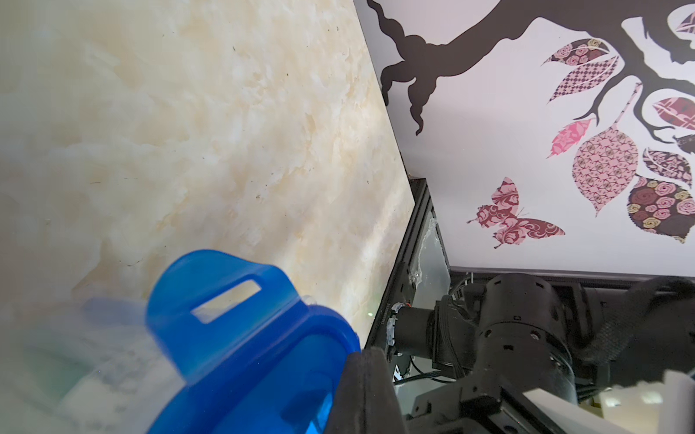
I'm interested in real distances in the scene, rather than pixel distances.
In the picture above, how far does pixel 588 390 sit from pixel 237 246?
0.876 feet

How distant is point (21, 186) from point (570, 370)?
12.53 inches

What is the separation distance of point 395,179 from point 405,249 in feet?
0.404

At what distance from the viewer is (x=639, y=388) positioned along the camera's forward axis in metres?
0.172

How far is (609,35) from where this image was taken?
0.391 meters

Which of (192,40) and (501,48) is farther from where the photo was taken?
(501,48)

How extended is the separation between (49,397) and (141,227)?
0.274ft

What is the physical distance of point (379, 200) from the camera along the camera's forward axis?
0.460 m

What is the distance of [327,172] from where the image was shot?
1.125 ft

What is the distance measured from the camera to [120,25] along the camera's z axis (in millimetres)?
175

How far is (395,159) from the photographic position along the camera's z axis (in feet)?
1.719

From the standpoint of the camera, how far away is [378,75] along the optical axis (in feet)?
1.840

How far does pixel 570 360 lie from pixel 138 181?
0.967 feet

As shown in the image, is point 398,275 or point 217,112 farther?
point 398,275

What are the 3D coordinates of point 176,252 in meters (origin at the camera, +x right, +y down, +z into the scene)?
(-0.112, 0.022, 0.199)

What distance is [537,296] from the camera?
0.717 feet

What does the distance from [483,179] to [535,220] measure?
0.143m

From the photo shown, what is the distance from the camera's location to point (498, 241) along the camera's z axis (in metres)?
0.689

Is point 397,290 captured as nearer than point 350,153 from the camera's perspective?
No

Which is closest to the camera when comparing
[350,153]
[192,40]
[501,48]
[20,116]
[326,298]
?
[20,116]

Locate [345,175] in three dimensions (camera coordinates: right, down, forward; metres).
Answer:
(-0.001, -0.052, 0.378)

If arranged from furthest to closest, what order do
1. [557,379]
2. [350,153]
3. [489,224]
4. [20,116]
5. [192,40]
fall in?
[489,224]
[350,153]
[192,40]
[557,379]
[20,116]

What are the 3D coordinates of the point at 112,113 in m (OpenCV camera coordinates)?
(-0.134, -0.056, 0.171)
